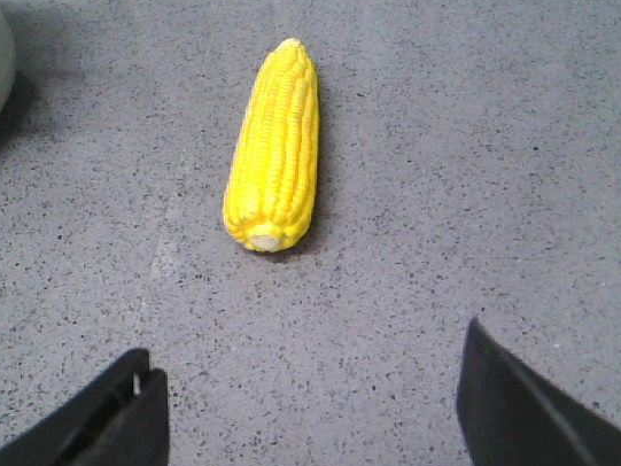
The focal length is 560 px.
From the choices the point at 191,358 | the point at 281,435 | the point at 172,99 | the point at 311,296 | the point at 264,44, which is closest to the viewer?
the point at 281,435

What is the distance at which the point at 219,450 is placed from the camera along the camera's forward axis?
264mm

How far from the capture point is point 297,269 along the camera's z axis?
326mm

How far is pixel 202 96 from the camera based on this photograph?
1.393 ft

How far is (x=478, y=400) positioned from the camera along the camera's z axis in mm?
105

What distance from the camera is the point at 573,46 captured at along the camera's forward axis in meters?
0.446

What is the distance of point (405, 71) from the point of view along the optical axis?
435 mm

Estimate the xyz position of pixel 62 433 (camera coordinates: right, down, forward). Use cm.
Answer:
(-3.5, 2.9, 8.1)

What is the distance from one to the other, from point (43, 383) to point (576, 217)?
0.311 metres

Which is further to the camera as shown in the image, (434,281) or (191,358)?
(434,281)

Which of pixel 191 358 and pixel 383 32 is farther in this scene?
pixel 383 32

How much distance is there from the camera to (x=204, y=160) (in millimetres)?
383

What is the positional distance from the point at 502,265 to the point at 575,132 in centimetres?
12.8

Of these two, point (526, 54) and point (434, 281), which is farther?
point (526, 54)

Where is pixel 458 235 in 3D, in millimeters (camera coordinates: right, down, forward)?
(87, 2, 336)

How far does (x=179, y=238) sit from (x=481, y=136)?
213 mm

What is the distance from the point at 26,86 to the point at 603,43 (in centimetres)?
44.9

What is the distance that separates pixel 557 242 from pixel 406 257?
8.7 centimetres

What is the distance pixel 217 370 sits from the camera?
0.289m

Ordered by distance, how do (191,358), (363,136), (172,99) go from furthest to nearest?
(172,99) → (363,136) → (191,358)

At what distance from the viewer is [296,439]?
267 millimetres

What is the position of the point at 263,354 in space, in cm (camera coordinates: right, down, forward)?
(-2.4, 6.3, 29.3)

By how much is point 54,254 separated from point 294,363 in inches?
6.37
